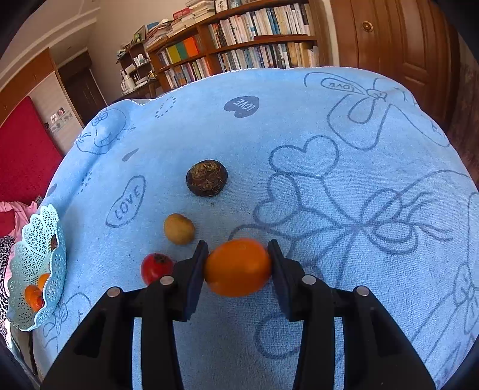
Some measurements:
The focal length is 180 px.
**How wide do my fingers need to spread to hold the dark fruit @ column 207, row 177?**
4.0 centimetres

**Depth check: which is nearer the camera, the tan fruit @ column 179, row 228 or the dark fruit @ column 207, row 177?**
the tan fruit

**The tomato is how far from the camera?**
12.0 centimetres

